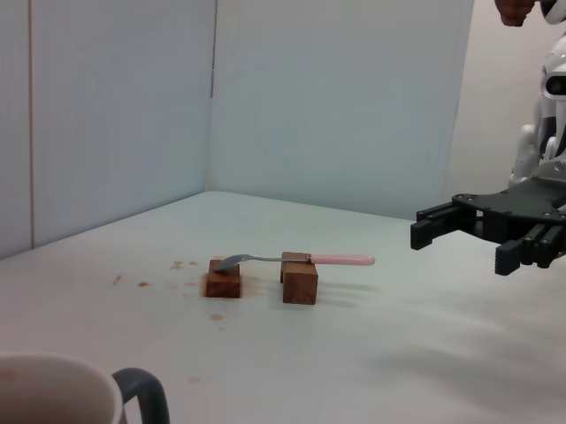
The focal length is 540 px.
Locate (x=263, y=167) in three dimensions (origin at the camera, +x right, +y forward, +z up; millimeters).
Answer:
(-23, 930, 81)

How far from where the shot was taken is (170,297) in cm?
48.1

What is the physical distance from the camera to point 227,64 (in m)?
0.911

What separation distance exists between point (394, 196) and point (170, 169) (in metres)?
0.362

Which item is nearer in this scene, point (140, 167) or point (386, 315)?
point (386, 315)

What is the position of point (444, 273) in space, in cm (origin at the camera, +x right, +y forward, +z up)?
(18.8, 60.7, -6.7)

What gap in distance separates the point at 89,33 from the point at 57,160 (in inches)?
5.91

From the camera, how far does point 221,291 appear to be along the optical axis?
48.7cm

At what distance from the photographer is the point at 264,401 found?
13.21 inches

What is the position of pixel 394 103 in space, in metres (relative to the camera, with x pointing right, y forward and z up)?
(0.186, 0.854, 0.175)

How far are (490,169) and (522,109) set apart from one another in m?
0.265

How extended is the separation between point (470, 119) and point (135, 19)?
178.3 centimetres

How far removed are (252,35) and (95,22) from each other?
32.6 cm

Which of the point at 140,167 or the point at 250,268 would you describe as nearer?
the point at 250,268

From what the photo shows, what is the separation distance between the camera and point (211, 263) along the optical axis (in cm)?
52.7

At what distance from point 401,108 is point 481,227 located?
0.509 m

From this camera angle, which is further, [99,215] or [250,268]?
[99,215]

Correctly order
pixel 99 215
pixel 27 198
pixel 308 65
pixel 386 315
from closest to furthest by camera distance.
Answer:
pixel 386 315 → pixel 27 198 → pixel 99 215 → pixel 308 65

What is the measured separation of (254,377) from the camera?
0.361 metres

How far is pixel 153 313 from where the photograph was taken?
44.6cm

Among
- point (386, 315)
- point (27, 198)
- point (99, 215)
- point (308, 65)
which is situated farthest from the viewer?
point (308, 65)

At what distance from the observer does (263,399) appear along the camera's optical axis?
0.338m

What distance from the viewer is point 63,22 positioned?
0.572 metres
